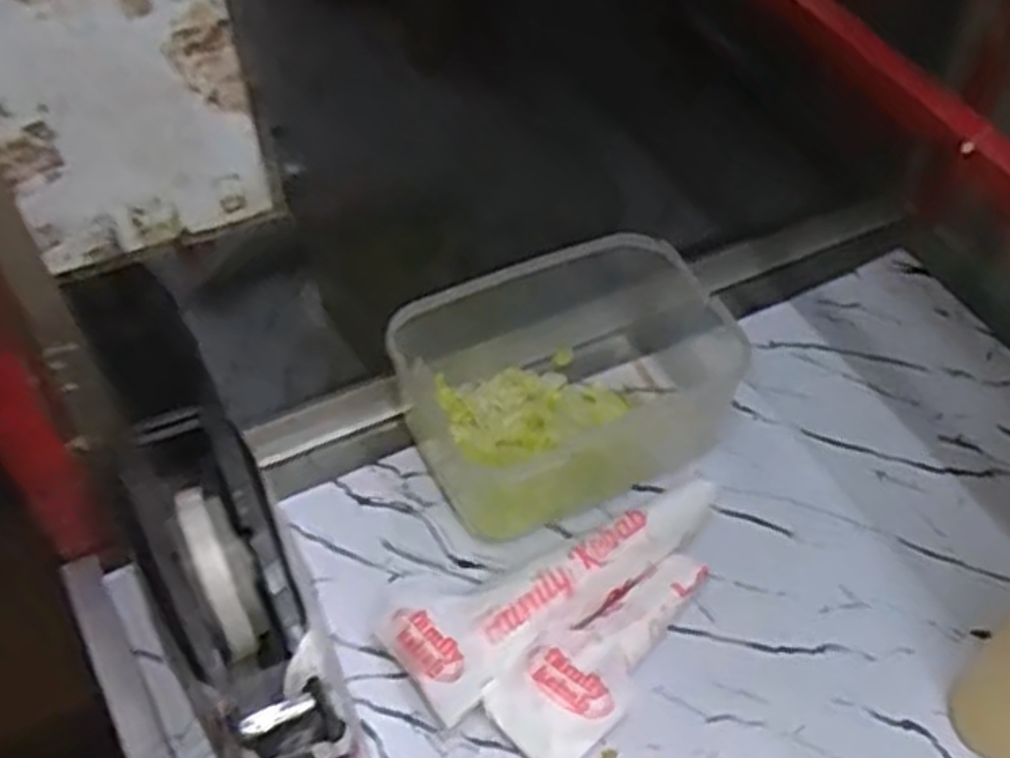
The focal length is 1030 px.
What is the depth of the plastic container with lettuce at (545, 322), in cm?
65.1
